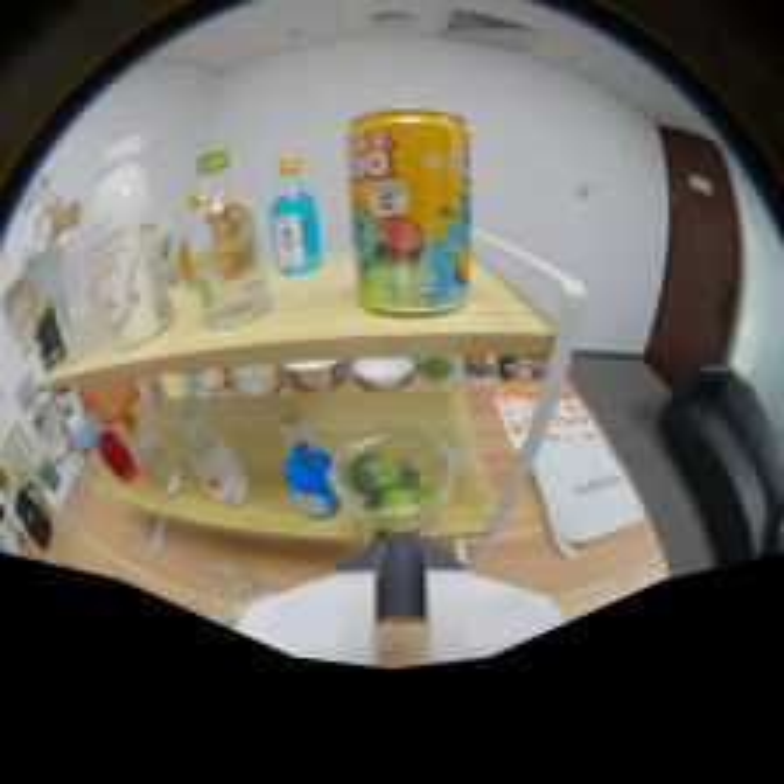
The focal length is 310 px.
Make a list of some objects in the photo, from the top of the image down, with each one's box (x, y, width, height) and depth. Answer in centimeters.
- yellow beverage can: [346, 108, 126, 207], 10.2 cm
- clear glass bottle: [189, 150, 84, 179], 12.0 cm
- clear glass bottle: [270, 158, 52, 118], 18.9 cm
- green lime: [420, 357, 35, 25], 63.0 cm
- clear glass bottle: [182, 410, 70, 98], 20.9 cm
- clear glass bottle: [280, 413, 60, 105], 20.5 cm
- clear glass bottle: [119, 413, 67, 84], 21.9 cm
- clear drinking glass: [196, 564, 77, 66], 22.8 cm

